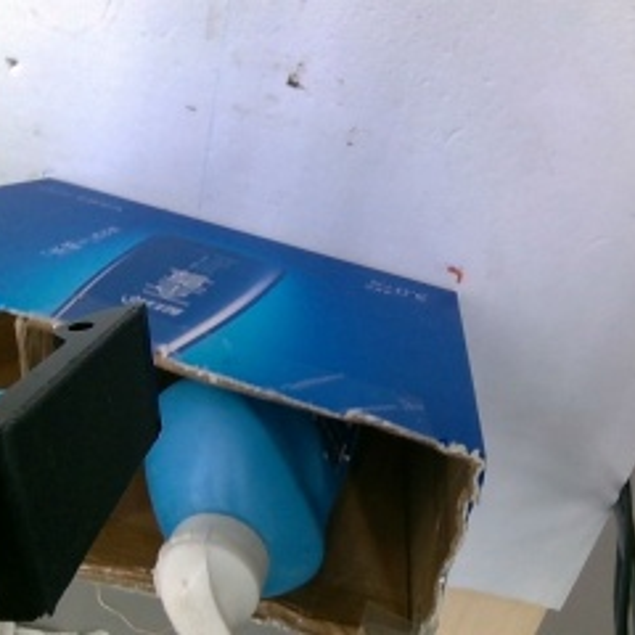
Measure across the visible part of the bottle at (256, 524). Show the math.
Real size ≈ 5.9 cm
Endpoints: (152, 497), (324, 543)
Size in the image = √((324 − 152)² + (543 − 497)²) = 178 px
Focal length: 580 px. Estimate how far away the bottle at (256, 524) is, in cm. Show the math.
Depth = focal length × real size ÷ size in the image = 580 × 5.9 ÷ 178 = 19.2 cm
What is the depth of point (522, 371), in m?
0.347
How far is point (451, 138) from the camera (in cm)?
30.3
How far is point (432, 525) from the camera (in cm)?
23.2
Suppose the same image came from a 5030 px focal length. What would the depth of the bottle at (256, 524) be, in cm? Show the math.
Depth = focal length × real size ÷ size in the image = 5030 × 5.9 ÷ 178 = 166.7 cm
